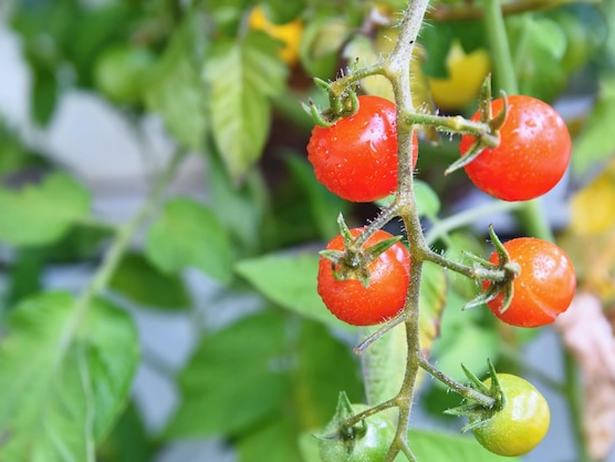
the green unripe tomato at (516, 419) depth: 0.24 m
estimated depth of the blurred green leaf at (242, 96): 0.39 m
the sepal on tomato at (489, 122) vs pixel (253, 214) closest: the sepal on tomato at (489, 122)
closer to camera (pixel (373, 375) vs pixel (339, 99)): pixel (339, 99)
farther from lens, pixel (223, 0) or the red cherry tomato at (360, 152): pixel (223, 0)
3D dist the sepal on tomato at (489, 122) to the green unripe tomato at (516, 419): 0.06 m
